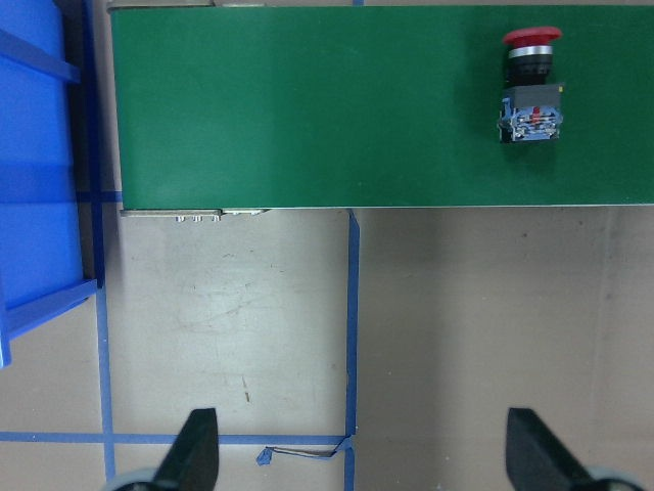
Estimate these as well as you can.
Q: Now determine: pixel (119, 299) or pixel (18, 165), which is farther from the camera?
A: Between pixel (119, 299) and pixel (18, 165), the one lying at greater depth is pixel (119, 299).
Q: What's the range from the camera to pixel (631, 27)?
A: Relative to the camera, pixel (631, 27) sits at a depth of 35.8 centimetres.
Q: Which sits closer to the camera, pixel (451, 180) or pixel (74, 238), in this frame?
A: In this photo, of pixel (451, 180) and pixel (74, 238), the one closer to the camera is pixel (451, 180).
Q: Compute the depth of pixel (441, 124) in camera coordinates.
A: From the lens, pixel (441, 124) is about 36.7 centimetres away.
